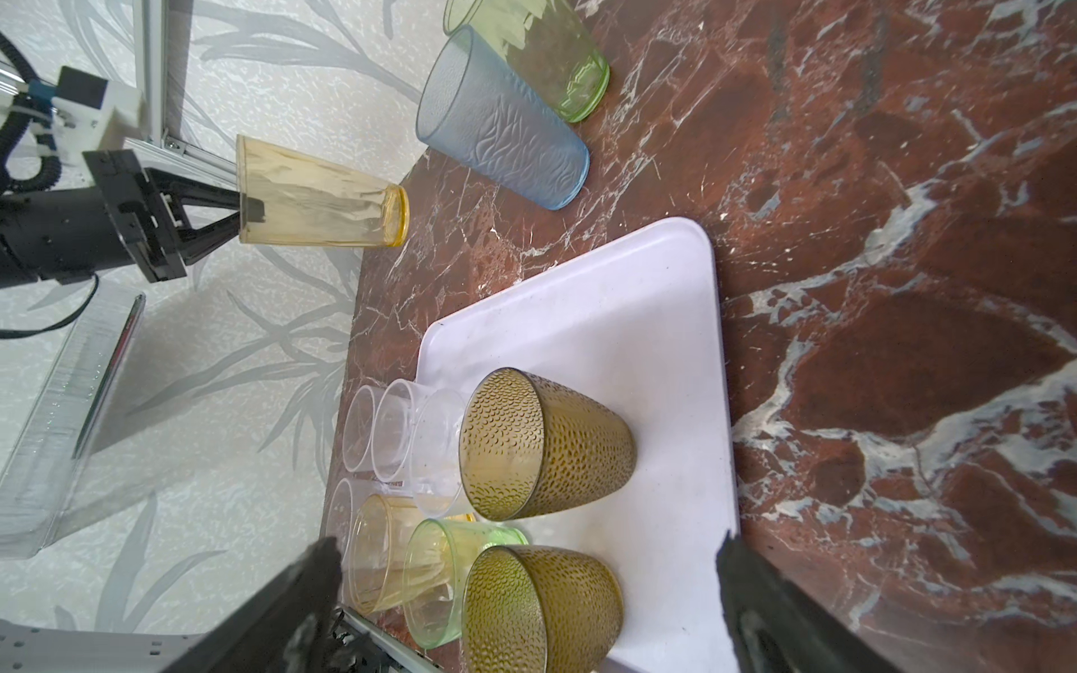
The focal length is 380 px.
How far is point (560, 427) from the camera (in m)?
0.19
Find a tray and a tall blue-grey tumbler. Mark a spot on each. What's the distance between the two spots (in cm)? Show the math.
Tray: at (611, 323), depth ≈ 29.2 cm
Tall blue-grey tumbler: at (484, 120), depth ≈ 27.9 cm
Gap in the image plane ≈ 17.0 cm
Depth gap = 29.2 - 27.9 = 1.3 cm
Total distance = √(gap in the image plane² + depth gap²) = √(17.0² + 1.3²) = 17.0 cm
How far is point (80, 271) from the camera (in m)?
0.28
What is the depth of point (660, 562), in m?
0.23
